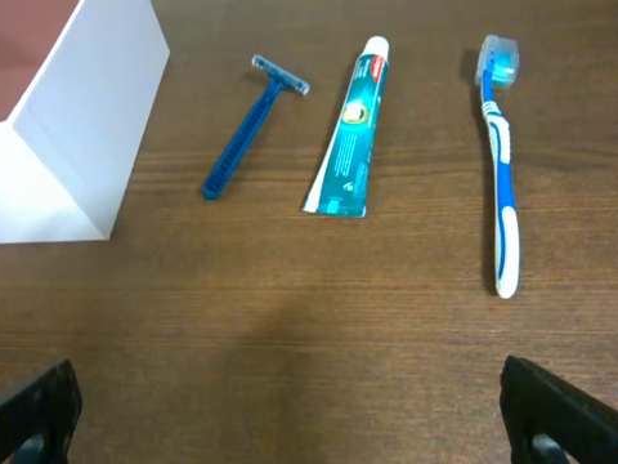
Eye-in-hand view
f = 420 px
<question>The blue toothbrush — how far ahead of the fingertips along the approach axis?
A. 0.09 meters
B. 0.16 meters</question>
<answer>B</answer>
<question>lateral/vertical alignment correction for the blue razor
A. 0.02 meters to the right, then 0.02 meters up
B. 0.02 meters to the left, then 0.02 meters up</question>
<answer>B</answer>
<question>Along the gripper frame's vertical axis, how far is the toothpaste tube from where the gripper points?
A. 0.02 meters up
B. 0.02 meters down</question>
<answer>A</answer>
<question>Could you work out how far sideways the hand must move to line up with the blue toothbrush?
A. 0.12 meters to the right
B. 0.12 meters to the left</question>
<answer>A</answer>
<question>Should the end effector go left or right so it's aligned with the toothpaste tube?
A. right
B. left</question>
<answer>A</answer>
